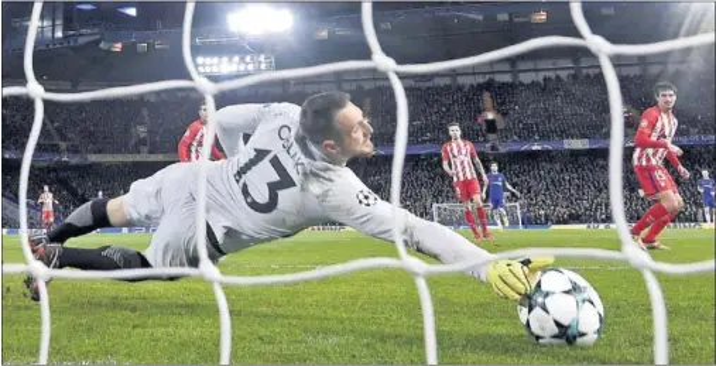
How far into the scene is the soccer ball at (562, 310), counting from the camera?
[A] 2.1 m
[B] 4.6 m
[C] 6.9 m
[D] 3.1 m
[D] 3.1 m

What's the range from the camera to the goalkeeper's sock at (105, 259)?
[A] 1.7 m
[B] 3.0 m
[B] 3.0 m

What's the camera's distance to the goalkeeper glove at (516, 276)?
[A] 5.0 m
[B] 2.7 m
[C] 0.8 m
[D] 1.5 m
[B] 2.7 m

Depth to the surface at (129, 211), please.
[A] 1.5 m
[B] 3.0 m
[B] 3.0 m

What's the camera depth reading for the surface at (93, 223)?
[A] 11.7 m
[B] 6.0 m
[C] 3.1 m
[C] 3.1 m

